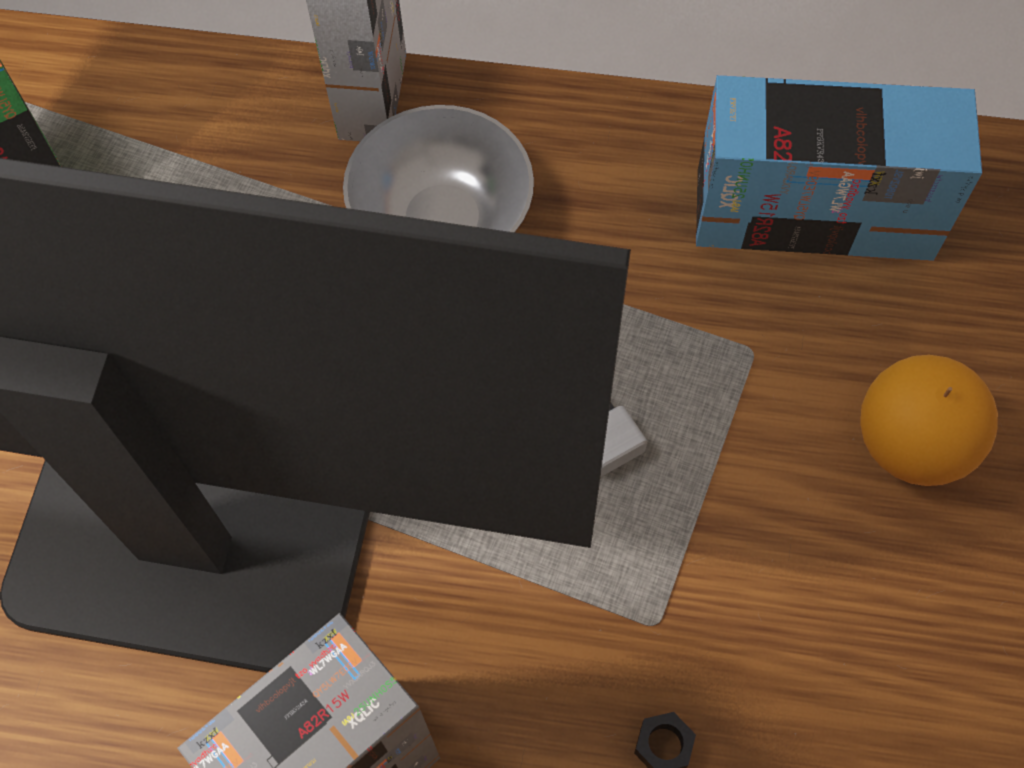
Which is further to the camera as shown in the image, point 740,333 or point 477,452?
point 740,333

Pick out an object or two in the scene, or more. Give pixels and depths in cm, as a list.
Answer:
- bowl (442, 169): 95.9 cm
- box (835, 166): 83.5 cm

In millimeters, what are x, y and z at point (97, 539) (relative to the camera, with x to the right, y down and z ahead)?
(-267, 100, 841)

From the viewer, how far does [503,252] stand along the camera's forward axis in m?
0.45

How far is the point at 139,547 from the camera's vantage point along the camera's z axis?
0.81 meters

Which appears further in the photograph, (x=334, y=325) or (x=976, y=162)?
(x=976, y=162)

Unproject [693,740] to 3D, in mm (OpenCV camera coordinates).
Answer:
(108, 212, 778)

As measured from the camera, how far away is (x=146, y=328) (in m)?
0.56

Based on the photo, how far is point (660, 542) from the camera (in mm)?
845

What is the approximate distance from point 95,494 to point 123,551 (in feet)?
0.43

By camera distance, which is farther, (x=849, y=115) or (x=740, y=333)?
(x=740, y=333)

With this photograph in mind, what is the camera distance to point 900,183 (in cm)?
84.7

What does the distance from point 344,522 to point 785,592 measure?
28.6 cm

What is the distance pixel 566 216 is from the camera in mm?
950

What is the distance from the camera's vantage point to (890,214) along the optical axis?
88.0cm

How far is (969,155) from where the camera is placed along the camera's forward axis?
834 mm

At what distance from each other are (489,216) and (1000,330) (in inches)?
14.45

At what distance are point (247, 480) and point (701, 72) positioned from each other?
4.112 feet
